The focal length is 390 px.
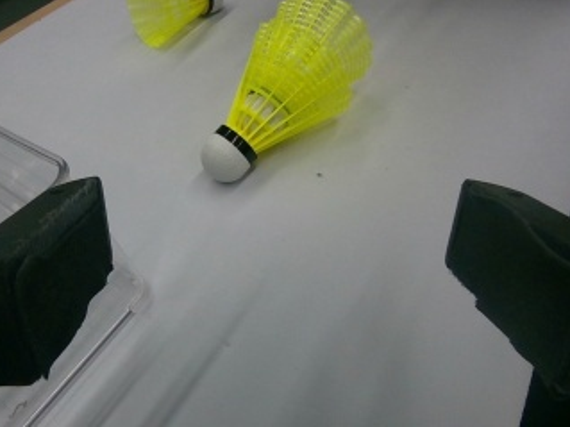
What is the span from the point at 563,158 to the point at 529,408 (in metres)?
0.125

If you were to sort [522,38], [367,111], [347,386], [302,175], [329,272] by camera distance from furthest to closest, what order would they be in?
1. [522,38]
2. [367,111]
3. [302,175]
4. [329,272]
5. [347,386]

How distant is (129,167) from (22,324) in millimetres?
186

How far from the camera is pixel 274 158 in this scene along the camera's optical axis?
223mm

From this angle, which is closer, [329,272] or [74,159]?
[329,272]

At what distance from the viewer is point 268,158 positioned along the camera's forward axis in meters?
0.223

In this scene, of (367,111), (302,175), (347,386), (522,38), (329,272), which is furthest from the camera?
(522,38)

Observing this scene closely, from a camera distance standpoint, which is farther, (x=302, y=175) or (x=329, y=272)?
(x=302, y=175)

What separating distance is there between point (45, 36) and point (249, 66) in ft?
0.998

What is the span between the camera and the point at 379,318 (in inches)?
6.15

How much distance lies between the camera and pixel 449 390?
0.452 ft

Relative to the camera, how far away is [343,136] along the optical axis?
227mm

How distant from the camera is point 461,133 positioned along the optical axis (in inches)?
8.59

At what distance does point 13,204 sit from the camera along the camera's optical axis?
0.730ft

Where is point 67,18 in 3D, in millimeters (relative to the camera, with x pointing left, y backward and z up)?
(241, -407, 216)

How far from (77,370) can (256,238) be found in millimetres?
96

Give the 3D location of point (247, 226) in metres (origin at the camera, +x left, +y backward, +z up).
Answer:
(0.019, -0.193, -0.006)

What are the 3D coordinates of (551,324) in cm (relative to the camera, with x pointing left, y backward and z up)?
(-4.6, -7.0, -1.9)

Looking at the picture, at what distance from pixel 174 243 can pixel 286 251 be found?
0.188 ft

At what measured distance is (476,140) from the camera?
21.3 cm

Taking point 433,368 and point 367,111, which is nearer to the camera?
point 433,368

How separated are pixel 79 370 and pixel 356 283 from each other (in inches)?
4.78

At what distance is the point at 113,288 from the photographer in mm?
177
